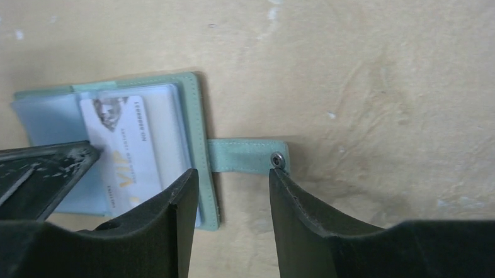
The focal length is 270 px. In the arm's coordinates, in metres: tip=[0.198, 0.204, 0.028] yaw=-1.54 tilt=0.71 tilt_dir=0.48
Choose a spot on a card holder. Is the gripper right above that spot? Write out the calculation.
Card holder: at (46, 108)
Going straight down, the gripper lands at: (243, 164)
Error right in the picture ≈ -0.149 m
Error up in the picture ≈ 0.028 m
Picture right, in the arm's axes = (cos(yaw), sin(yaw)) = (cos(-1.54), sin(-1.54)) = (0.031, -1.000)
Picture up, in the arm's axes = (-sin(yaw), cos(yaw)) = (1.000, 0.031)
Move = error right × picture right + error up × picture up = -0.149 × (0.031, -1.000) + 0.028 × (1.000, 0.031) = (0.023, 0.150) m
Goal = tip + move = (0.198, 0.204) + (0.023, 0.150) = (0.221, 0.354) m
Distance to move = √(0.023² + 0.150²) = 0.152 m
Lined up (within 0.02 m)? 0.152 ≥ 0.02, so no
